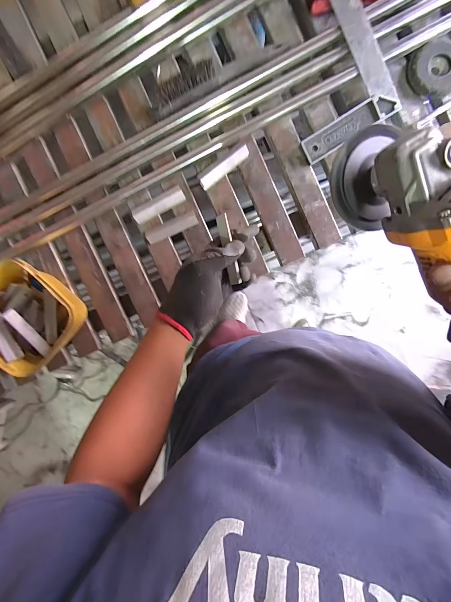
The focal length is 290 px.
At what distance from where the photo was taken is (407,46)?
49.7cm

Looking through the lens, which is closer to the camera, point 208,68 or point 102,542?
point 102,542

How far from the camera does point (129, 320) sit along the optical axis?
1.965 feet

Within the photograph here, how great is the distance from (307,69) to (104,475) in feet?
2.319

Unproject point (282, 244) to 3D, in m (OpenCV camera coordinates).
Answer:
(0.111, -0.110, 0.557)

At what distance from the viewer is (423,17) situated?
1.601ft

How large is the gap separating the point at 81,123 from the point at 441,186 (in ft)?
1.996

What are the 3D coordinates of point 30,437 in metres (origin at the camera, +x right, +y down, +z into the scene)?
(-1.054, 0.736, 1.542)

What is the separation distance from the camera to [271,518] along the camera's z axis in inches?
7.96

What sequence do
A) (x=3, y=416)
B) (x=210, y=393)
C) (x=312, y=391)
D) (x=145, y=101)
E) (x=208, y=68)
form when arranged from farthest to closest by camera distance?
(x=3, y=416) → (x=145, y=101) → (x=208, y=68) → (x=210, y=393) → (x=312, y=391)

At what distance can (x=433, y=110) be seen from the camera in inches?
20.51

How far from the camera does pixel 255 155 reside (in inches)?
21.33

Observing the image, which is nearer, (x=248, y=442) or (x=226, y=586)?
(x=226, y=586)

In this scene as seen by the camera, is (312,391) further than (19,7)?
No

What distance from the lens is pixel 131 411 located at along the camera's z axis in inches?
14.03

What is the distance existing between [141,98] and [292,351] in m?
0.546

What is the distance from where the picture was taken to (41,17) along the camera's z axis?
53.3cm

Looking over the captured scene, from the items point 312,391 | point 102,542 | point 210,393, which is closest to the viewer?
point 102,542

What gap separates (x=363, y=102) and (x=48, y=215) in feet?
2.066

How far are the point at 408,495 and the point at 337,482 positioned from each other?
52 mm

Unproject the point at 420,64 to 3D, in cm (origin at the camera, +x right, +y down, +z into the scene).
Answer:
(34.3, -41.6, 50.2)

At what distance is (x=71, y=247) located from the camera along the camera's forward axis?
58.3cm

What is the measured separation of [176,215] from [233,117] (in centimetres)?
21.5
